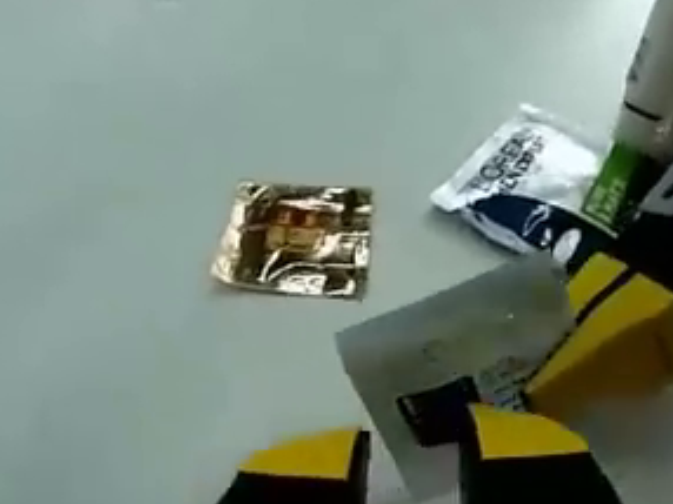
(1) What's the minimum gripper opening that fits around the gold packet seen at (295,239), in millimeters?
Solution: I'd say 63 millimeters.
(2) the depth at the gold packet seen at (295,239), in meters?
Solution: The depth is 0.211 meters.
